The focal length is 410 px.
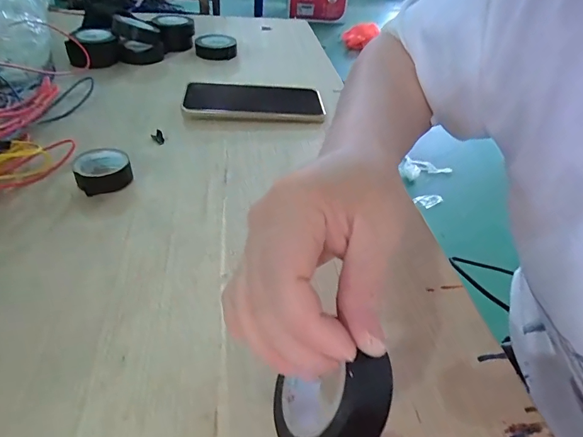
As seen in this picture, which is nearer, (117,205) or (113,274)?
(113,274)

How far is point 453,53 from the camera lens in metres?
0.25

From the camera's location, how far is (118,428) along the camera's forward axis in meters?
0.20

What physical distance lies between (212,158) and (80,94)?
20.2 cm

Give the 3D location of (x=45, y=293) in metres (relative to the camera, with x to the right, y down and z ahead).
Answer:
(-0.156, 0.048, 0.261)

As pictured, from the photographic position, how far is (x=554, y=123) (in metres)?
0.22

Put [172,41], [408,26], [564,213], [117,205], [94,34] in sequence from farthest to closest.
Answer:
[172,41], [94,34], [117,205], [408,26], [564,213]

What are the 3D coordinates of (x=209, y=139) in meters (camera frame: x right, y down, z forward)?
(-0.085, -0.083, 0.431)

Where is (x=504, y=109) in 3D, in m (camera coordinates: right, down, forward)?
(0.128, -0.065, 0.247)

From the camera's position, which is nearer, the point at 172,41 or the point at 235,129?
the point at 235,129

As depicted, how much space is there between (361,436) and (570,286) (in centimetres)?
14.2

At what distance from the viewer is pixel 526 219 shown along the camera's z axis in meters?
0.25

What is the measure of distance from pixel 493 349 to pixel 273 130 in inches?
12.03

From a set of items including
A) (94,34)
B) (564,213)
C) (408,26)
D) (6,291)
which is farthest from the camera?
(94,34)

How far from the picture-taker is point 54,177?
1.181 feet

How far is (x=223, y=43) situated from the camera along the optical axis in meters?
0.62

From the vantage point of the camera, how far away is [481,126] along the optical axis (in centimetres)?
28.2

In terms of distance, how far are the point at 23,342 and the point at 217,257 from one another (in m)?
0.13

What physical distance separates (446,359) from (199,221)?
0.669 feet

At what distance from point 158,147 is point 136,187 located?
0.07 metres

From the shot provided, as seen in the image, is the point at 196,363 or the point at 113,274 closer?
the point at 196,363

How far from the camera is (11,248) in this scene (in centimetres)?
29.0

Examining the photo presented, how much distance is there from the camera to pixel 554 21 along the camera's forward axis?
0.20 meters
